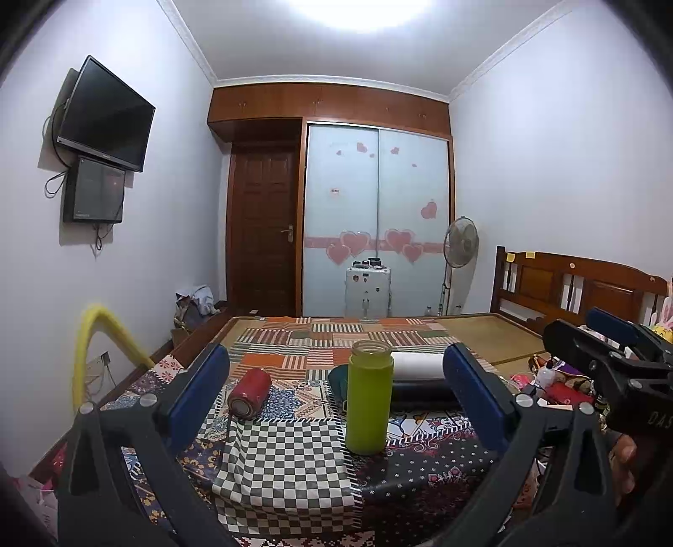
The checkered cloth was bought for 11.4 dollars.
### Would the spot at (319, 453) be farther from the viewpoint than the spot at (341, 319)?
No

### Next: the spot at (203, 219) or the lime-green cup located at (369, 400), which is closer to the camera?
The lime-green cup located at (369, 400)

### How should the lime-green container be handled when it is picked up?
It should be gripped firmly around its sides and kept upright.

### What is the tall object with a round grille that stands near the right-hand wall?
It is a standing electric fan.

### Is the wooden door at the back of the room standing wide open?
No, it is closed.

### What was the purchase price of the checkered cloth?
The checkered cloth cost 11.4 dollars.

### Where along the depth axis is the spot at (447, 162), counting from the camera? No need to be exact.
About 2.3 m

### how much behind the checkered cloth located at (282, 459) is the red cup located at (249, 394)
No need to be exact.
About 0.1 m

